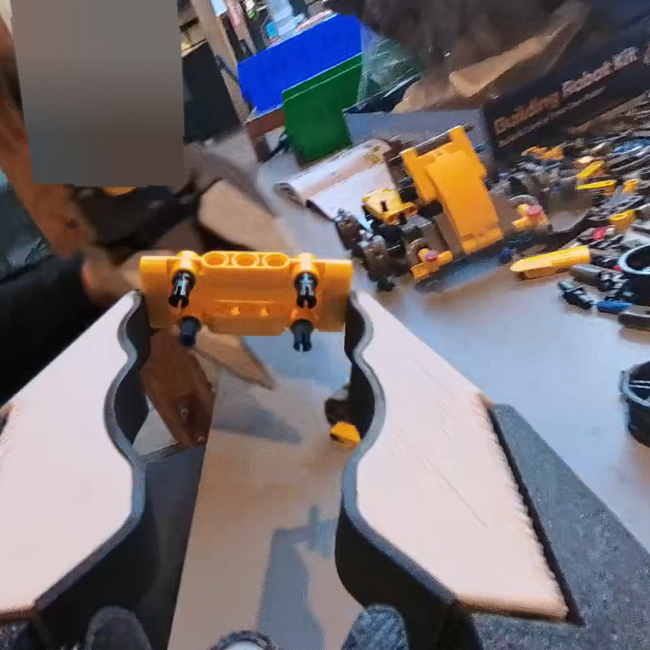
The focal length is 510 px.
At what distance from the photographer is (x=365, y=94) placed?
2.348 ft

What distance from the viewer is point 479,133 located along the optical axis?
0.497m

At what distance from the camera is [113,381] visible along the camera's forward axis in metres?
0.092

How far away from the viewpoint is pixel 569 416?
0.224 m

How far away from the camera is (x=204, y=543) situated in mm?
223

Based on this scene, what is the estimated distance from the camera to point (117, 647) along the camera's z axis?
52 millimetres

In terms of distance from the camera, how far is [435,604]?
0.211 feet

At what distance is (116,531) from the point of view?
6.5 cm
